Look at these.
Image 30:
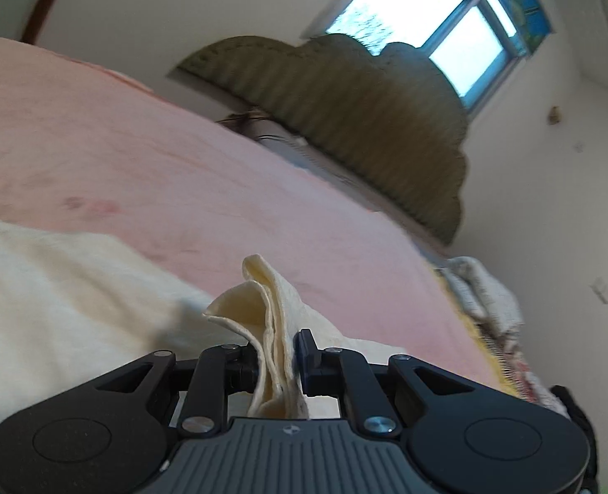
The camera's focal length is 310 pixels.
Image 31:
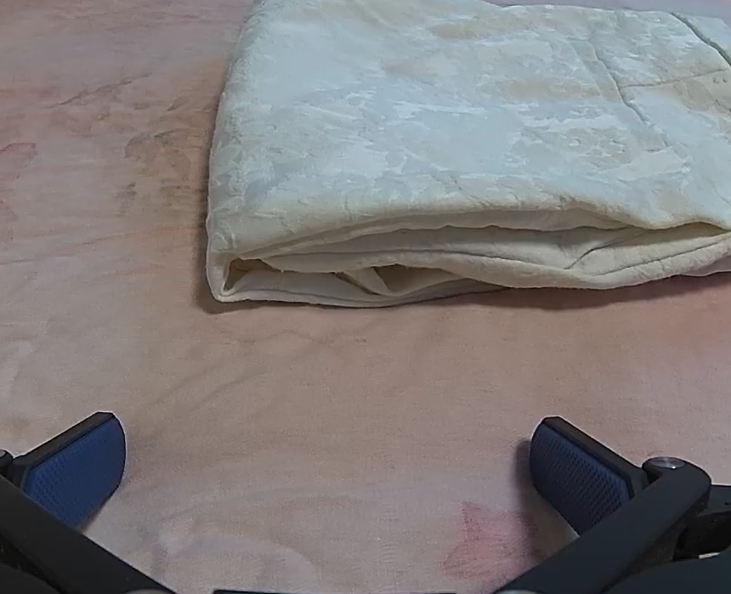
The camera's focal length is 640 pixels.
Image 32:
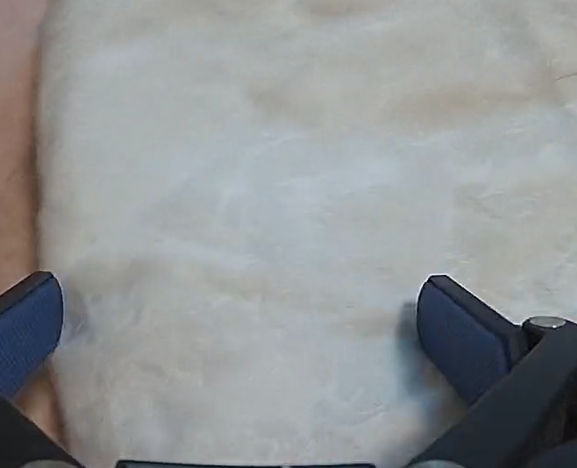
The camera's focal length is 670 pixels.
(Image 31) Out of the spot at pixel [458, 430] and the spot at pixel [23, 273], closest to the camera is the spot at pixel [458, 430].
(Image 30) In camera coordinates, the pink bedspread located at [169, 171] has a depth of 0.33 metres.
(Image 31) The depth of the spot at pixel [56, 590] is 0.06 metres.
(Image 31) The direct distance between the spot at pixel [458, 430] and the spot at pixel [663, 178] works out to 0.11 metres.
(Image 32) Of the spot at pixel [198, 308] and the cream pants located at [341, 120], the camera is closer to the spot at pixel [198, 308].
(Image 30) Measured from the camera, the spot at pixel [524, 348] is 1.51 metres away.
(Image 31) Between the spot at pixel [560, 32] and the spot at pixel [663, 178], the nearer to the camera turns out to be the spot at pixel [663, 178].
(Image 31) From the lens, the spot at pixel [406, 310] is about 0.18 metres away.
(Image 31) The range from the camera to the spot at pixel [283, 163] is 0.18 metres.
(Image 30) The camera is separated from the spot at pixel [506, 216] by 1.91 metres.
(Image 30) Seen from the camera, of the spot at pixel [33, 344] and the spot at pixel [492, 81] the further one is the spot at pixel [492, 81].
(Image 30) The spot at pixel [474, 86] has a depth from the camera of 1.56 metres.
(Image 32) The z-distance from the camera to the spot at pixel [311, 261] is 0.16 metres.
